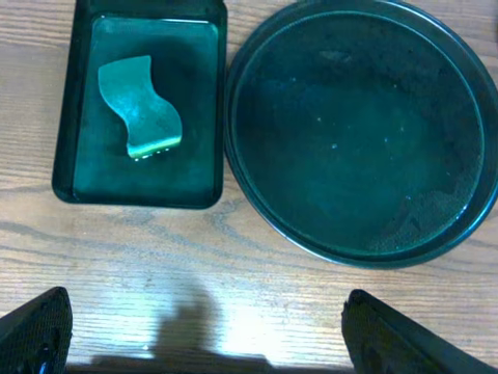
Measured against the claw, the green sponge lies left.
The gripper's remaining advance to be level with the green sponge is 31.8 cm.
